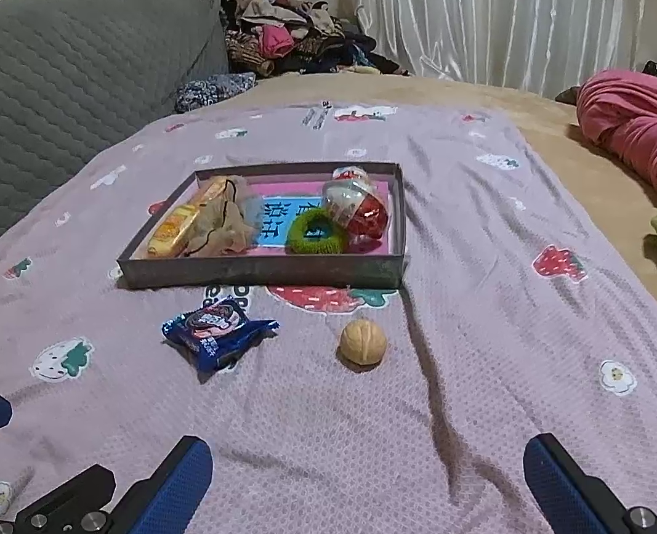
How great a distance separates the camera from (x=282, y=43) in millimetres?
1578

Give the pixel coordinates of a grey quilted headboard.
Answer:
(5, 102)

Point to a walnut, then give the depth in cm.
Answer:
[363, 345], 24.8 cm

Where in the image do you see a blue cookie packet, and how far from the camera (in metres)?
(217,333), 0.270 metres

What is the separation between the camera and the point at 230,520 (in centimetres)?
16.6

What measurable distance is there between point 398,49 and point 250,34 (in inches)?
39.51

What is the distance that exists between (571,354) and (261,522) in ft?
0.824

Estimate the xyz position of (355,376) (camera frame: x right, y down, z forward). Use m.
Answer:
(0.018, 0.074, 0.250)

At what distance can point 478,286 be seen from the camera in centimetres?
32.4

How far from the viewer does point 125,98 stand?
3.194ft

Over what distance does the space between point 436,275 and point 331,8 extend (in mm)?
2594

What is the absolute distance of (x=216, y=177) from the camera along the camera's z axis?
50.9cm

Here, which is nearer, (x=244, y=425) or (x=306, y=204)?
(x=244, y=425)

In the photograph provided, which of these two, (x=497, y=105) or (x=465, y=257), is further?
(x=497, y=105)

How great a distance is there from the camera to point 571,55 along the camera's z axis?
2.032m

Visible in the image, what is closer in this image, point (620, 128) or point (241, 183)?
point (241, 183)

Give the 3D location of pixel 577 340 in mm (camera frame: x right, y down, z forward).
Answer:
(201, 53, 255)

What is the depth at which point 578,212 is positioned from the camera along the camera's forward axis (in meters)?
0.446

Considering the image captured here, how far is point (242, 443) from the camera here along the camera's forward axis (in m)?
0.208

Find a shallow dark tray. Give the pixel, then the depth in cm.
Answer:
[263,271], 35.2 cm

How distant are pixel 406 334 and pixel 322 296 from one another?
0.291ft
